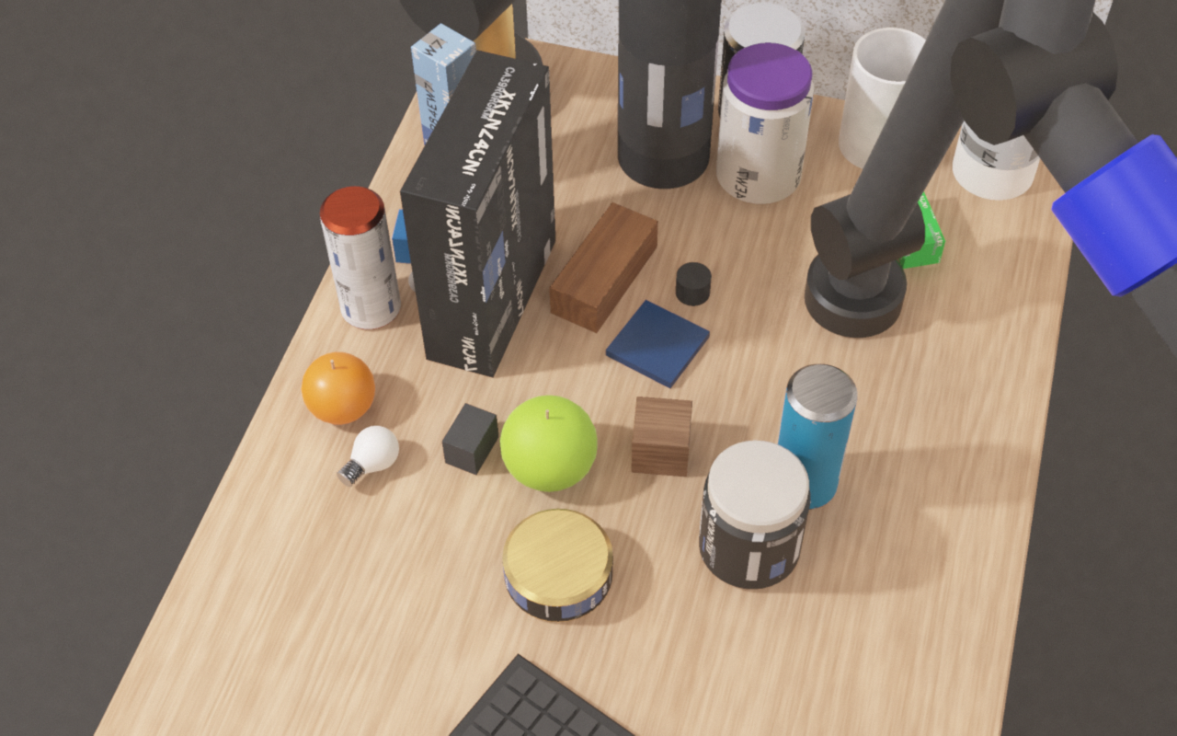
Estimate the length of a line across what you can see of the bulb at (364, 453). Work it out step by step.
True span ≈ 4.6 cm
Opposite edges: (345, 464), (395, 438)
Span in pixels = √((395 − 345)² + (464 − 438)²) = 56 px
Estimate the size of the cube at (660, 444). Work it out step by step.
True span ≈ 6.2 cm
Opposite edges: (658, 474), (664, 398)
Span in pixels = √((664 − 658)² + (474 − 398)²) = 76 px
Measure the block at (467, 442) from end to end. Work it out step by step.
True span ≈ 5.2 cm
Opposite edges: (454, 466), (486, 411)
Span in pixels = √((486 − 454)² + (466 − 411)²) = 64 px
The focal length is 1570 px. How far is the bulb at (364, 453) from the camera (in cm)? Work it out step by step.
Distance = focal length × true span ÷ span in pixels = 1570 × 4.6 ÷ 56 = 129.0 cm
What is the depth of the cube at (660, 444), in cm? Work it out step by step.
Distance = focal length × true span ÷ span in pixels = 1570 × 6.2 ÷ 76 = 128.1 cm
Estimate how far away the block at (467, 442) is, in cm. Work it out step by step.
Distance = focal length × true span ÷ span in pixels = 1570 × 5.2 ÷ 64 = 127.6 cm
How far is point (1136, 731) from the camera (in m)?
2.085
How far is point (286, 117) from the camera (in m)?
2.769
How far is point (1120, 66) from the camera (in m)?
2.824
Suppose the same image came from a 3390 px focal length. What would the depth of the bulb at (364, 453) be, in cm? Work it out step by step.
Distance = focal length × true span ÷ span in pixels = 3390 × 4.6 ÷ 56 = 278.5 cm
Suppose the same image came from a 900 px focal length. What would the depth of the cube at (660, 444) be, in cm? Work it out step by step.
Distance = focal length × true span ÷ span in pixels = 900 × 6.2 ÷ 76 = 73.4 cm
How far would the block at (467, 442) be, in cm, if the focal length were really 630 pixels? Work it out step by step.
Distance = focal length × true span ÷ span in pixels = 630 × 5.2 ÷ 64 = 51.2 cm
